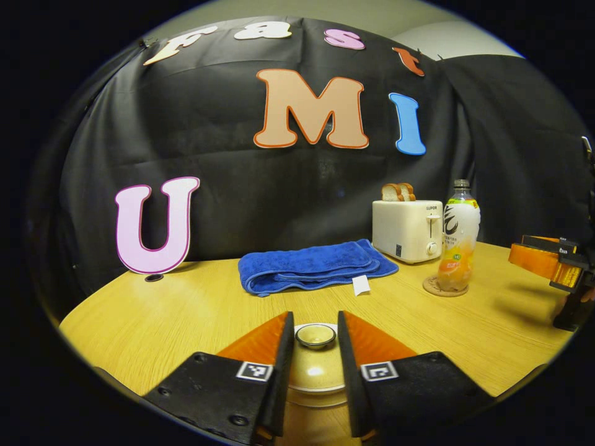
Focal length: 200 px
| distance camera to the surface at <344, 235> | 0.685 m |
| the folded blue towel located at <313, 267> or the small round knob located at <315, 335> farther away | the folded blue towel |
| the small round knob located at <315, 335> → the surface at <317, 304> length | 0.208 m |
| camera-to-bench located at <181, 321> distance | 0.250 m |
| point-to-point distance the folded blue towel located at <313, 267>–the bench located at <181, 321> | 0.305 m |
